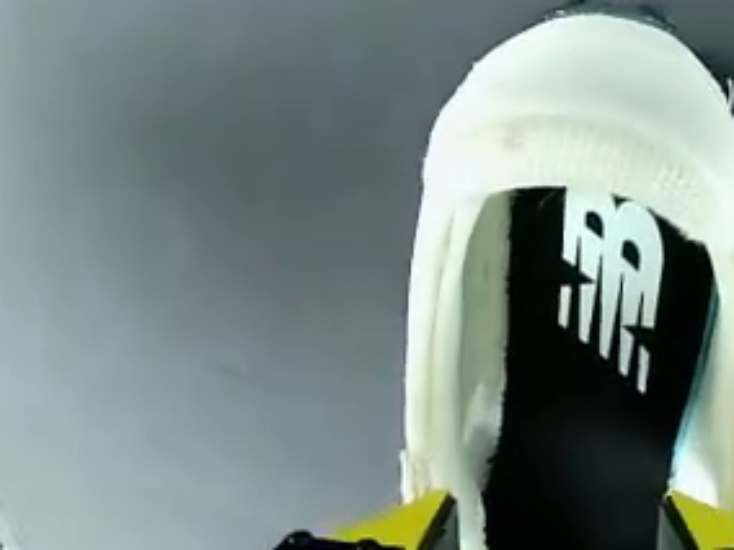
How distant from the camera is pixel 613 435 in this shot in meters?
0.14

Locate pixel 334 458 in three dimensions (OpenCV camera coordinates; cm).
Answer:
(-1.8, 8.3, 24.2)

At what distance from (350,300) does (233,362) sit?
75 millimetres

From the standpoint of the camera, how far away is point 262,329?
0.24 metres

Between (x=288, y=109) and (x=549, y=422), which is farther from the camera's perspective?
(x=288, y=109)

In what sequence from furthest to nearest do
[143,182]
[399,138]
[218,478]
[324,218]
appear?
[218,478] > [143,182] > [324,218] > [399,138]

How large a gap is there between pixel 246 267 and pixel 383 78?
3.80 inches

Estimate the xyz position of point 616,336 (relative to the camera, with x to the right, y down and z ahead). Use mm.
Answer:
(67, 17, 135)

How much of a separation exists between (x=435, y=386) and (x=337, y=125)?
4.43 inches

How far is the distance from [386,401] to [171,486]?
0.18m

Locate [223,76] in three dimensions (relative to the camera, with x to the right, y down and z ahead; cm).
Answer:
(-6.4, -7.9, 21.0)

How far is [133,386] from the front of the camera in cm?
29.3

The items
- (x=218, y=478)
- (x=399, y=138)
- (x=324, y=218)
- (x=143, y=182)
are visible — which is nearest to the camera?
(x=399, y=138)

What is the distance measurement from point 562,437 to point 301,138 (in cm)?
14.0

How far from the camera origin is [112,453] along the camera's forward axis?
33.2 cm

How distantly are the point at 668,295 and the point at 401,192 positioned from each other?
0.10 m

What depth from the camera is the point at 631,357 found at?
13.4cm

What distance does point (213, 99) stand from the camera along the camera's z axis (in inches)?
8.45

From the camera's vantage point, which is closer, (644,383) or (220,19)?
(644,383)

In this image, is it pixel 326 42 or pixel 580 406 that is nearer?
pixel 580 406

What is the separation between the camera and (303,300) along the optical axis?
0.22 meters

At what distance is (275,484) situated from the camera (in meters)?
0.27

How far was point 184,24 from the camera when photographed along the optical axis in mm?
212
